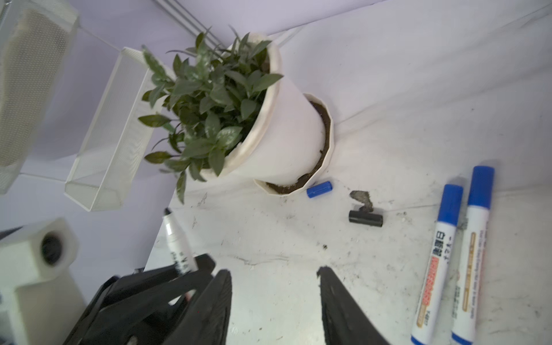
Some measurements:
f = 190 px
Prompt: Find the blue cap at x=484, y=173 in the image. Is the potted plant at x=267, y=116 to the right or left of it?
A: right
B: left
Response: B

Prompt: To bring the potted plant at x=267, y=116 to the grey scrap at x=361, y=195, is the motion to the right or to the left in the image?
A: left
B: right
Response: B

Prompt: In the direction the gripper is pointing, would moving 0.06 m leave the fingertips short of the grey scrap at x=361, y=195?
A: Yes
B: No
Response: A

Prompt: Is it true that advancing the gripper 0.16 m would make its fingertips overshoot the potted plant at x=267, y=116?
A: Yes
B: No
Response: A

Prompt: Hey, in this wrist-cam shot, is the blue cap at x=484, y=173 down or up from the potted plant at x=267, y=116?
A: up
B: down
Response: B

